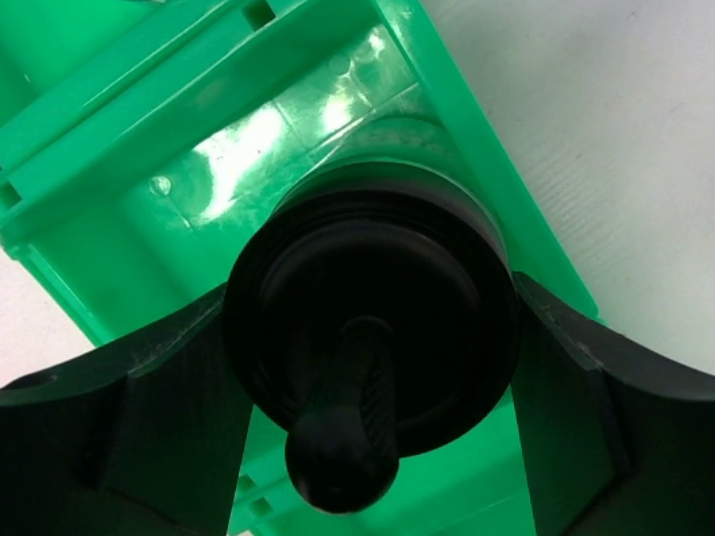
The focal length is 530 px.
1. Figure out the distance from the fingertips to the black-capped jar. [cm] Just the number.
4.8
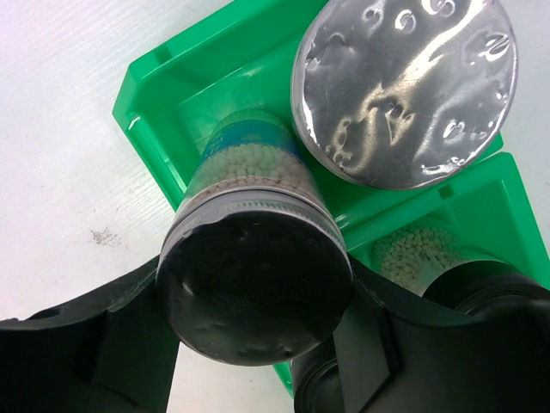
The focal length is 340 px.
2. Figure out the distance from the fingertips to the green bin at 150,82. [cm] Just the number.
9.7
